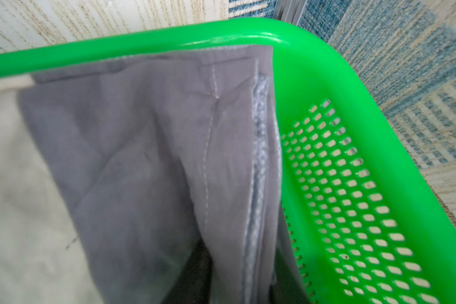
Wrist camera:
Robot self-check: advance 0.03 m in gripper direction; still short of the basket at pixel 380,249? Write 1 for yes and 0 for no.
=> 0
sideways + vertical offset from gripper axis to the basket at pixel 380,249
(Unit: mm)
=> You'd move 93 mm to the right and 26 mm down.
